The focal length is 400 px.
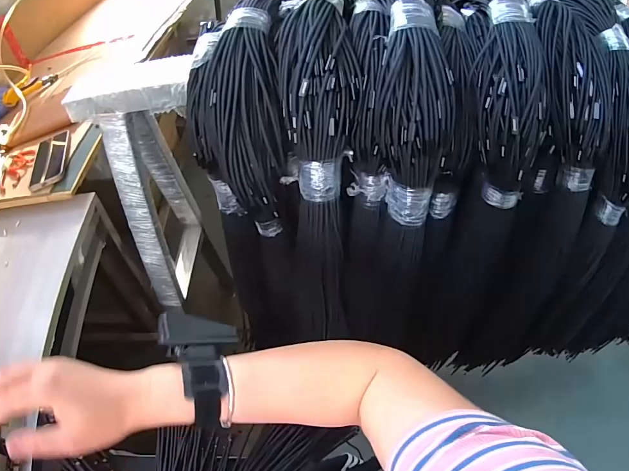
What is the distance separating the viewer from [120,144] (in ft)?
1.785

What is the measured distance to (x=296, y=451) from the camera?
50.4 centimetres

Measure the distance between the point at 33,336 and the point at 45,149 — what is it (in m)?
0.758

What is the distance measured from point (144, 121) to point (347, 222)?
376 mm

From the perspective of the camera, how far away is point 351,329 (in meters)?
0.701

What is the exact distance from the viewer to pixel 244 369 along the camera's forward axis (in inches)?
11.97

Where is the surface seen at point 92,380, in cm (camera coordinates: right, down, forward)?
(-16.5, 10.5, 24.3)

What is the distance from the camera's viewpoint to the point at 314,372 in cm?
30.9

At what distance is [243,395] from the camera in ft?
0.983

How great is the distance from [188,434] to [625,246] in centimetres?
74.9

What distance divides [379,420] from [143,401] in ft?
0.603

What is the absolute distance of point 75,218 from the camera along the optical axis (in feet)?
2.002

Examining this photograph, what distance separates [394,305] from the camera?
24.73 inches

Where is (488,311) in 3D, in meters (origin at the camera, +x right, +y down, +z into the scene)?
(0.281, 0.121, 0.584)

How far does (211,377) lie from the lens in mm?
284

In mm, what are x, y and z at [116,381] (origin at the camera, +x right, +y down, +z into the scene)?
(-151, 108, 257)
